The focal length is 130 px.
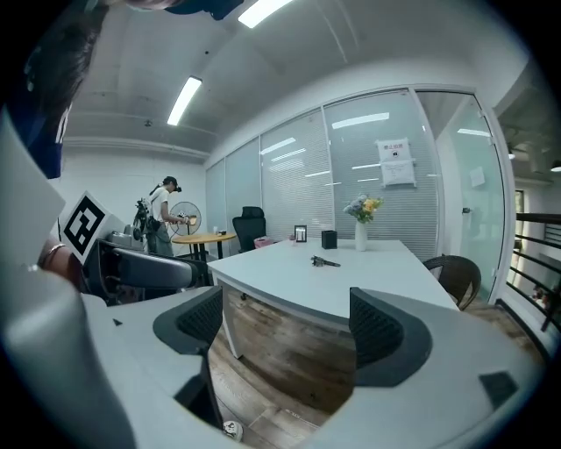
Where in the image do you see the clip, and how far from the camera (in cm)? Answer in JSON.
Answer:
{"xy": [325, 261], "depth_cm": 58.6}

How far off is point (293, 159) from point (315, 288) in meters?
1.65

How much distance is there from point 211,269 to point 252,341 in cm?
75.2

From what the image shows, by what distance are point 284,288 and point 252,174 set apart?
2.05 metres

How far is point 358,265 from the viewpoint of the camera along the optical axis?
0.54m

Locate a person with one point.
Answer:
[163,218]

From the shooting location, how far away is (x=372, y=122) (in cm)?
103.5

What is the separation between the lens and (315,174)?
1496mm

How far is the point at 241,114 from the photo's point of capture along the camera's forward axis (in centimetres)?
222.7

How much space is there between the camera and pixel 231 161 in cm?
246.7

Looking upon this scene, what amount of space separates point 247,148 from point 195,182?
1.99m

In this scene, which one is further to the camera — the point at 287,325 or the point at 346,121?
the point at 346,121

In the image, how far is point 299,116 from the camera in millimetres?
1527

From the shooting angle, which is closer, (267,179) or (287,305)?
(287,305)

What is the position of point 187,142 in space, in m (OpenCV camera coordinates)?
(-2.466, -2.132, 2.693)

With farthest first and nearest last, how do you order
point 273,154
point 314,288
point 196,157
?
point 196,157 → point 273,154 → point 314,288

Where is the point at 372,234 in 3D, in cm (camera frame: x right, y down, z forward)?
(91.8, 10.5, 117.8)

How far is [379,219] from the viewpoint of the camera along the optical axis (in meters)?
1.13

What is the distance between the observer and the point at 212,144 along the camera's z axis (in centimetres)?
294.1
